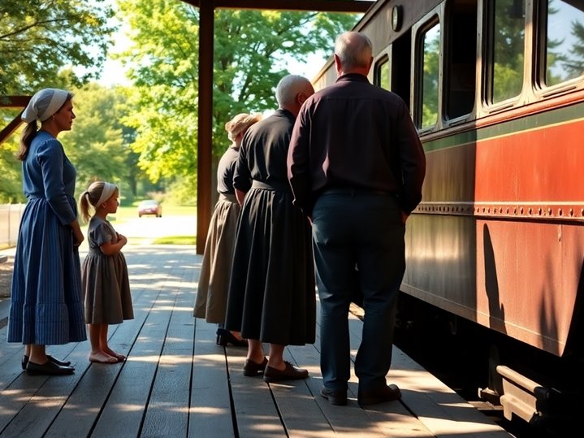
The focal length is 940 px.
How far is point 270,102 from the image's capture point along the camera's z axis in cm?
2991

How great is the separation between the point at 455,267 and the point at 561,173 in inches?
73.5

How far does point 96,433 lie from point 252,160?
2069mm

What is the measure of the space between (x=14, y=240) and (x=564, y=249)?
82.8 ft

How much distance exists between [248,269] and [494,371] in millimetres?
1770

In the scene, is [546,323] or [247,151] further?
[247,151]

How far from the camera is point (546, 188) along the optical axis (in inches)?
170

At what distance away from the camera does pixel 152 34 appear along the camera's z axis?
30254mm

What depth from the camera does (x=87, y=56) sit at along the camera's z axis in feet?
70.0

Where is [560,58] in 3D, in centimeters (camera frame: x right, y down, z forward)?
(126, -76, 437)

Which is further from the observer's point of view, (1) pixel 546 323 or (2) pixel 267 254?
(2) pixel 267 254

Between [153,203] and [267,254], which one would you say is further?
[153,203]

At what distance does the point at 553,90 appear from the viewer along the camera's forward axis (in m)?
4.34

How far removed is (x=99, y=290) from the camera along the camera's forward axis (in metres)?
6.16

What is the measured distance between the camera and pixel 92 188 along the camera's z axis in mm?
6129

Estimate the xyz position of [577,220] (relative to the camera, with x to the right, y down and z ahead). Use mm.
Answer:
(1202, 7, 3914)

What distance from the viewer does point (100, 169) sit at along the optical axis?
7822cm

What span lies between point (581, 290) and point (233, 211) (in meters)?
3.31

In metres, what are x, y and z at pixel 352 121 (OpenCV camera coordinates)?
(0.31, -0.50, 4.76)

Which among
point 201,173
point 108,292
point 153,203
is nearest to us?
point 108,292

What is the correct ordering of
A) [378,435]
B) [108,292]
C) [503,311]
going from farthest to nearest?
1. [108,292]
2. [503,311]
3. [378,435]

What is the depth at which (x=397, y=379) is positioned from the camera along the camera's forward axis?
5496 millimetres

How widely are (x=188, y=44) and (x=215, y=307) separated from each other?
24.2 meters
